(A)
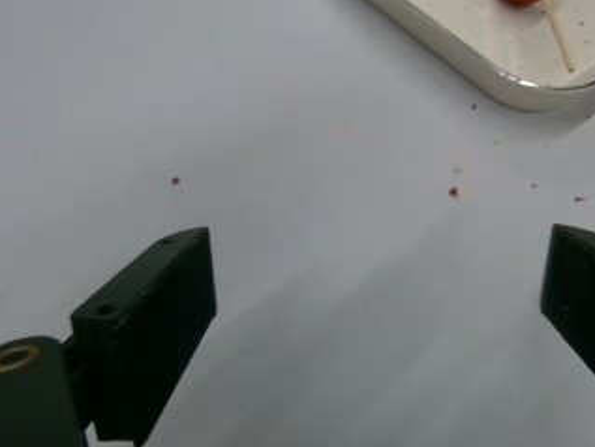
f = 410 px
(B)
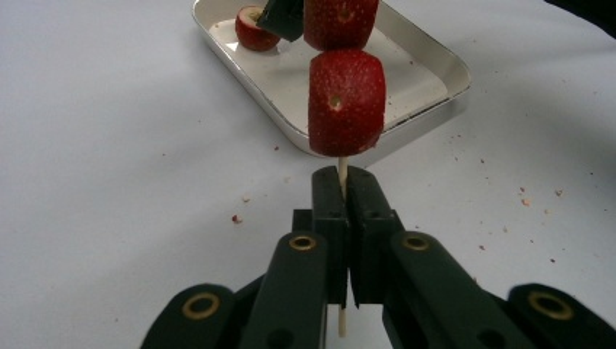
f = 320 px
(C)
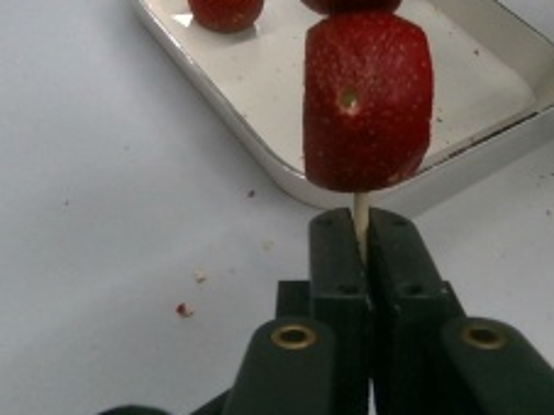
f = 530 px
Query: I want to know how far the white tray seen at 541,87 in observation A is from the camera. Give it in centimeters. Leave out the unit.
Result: 14.2
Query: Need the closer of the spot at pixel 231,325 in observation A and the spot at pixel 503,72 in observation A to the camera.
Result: spot at pixel 231,325 in observation A
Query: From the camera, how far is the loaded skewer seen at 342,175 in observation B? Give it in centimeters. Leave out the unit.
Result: 9.5
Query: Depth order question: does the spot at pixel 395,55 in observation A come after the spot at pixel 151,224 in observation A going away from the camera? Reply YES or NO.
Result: YES
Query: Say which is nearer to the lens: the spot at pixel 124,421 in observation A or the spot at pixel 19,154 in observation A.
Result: spot at pixel 124,421 in observation A
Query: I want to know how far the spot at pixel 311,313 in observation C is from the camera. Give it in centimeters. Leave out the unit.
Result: 7.7
